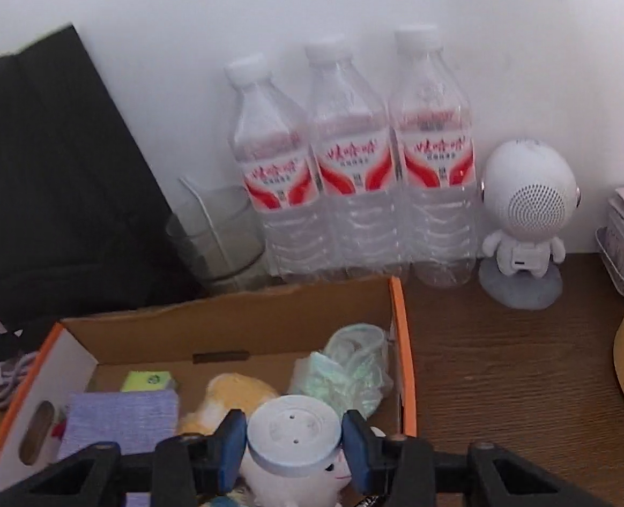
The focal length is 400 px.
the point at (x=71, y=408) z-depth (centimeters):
23.7
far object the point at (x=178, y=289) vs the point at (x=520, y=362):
point at (x=178, y=289)
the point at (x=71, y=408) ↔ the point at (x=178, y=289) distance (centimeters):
18.6
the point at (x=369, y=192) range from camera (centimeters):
30.5
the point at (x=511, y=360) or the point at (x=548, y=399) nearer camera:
point at (x=548, y=399)
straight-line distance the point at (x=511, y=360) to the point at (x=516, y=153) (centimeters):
16.0
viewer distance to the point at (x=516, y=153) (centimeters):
27.3
